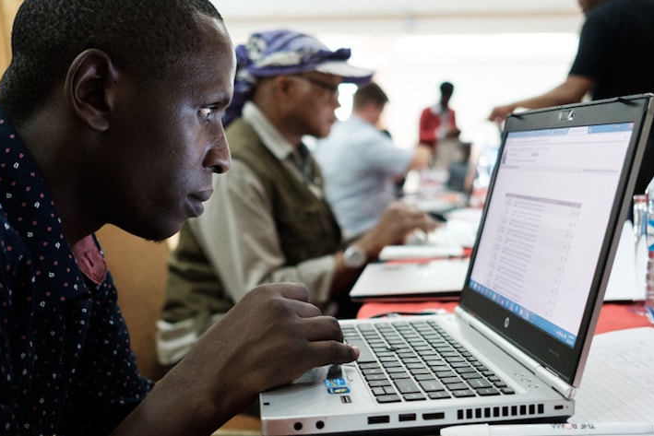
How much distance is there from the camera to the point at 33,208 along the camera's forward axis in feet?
2.08

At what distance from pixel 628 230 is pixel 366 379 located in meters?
1.18

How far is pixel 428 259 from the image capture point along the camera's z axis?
181cm

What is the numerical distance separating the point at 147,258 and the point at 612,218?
108 centimetres

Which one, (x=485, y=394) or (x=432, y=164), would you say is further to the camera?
(x=432, y=164)

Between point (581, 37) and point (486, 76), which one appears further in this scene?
point (486, 76)

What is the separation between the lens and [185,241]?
1.71 meters

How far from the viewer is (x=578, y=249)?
707mm

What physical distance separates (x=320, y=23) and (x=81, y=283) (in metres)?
5.79

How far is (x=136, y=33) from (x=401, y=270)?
107 centimetres

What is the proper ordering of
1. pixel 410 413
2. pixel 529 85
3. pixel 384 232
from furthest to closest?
pixel 529 85 → pixel 384 232 → pixel 410 413

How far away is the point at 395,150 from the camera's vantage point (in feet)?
9.85

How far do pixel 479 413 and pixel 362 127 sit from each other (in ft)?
8.42

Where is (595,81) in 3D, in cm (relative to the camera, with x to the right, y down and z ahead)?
(92, -47, 226)

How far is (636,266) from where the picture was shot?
3.91 feet

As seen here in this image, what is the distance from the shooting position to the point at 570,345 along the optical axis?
67 cm

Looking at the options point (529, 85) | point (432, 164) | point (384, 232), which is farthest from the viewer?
point (529, 85)

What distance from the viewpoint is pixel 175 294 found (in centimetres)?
167

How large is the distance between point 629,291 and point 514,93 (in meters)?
9.02

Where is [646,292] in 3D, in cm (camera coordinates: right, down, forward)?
(55, 13, 113)

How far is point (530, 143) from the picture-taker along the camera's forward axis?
929 millimetres

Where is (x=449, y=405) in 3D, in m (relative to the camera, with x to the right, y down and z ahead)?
(0.12, 0.18, 0.64)

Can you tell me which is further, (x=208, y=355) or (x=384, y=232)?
(x=384, y=232)
